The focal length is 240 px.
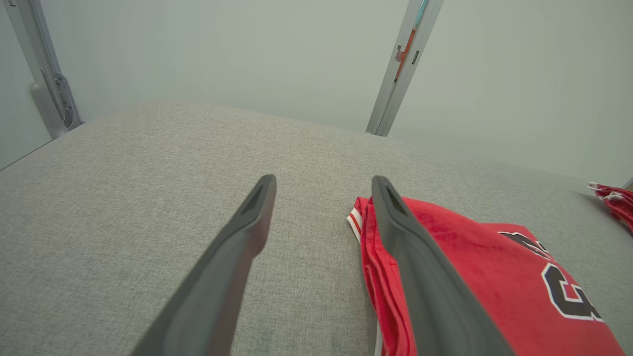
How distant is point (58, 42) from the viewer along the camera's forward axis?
655mm

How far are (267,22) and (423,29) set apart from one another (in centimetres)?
40.2

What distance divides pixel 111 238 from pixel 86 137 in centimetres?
19.6

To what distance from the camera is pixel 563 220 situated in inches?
13.28

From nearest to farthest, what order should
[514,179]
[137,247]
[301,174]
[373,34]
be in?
[137,247] → [301,174] → [514,179] → [373,34]

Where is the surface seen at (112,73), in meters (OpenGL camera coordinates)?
(-0.619, 0.292, -0.705)

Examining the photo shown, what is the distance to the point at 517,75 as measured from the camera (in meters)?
0.66

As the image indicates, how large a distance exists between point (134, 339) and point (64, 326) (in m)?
0.05

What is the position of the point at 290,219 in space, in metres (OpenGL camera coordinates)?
(-0.026, -0.050, -0.240)

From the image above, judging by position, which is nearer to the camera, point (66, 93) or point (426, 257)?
point (426, 257)

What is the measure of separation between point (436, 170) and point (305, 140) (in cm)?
21.2

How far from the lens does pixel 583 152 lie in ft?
2.56

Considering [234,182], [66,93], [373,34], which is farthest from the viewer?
[66,93]

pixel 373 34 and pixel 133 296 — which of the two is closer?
pixel 133 296

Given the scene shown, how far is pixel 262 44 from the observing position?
646 mm

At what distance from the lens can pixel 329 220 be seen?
0.25 m

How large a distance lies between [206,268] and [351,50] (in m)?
0.69

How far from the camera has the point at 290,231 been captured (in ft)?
0.75

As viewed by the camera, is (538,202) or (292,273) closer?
(292,273)

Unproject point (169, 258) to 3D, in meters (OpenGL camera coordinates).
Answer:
(-0.117, -0.071, -0.188)

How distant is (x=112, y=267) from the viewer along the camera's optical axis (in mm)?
175

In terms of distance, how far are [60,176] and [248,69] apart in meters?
0.54

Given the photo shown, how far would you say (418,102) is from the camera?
0.72 m
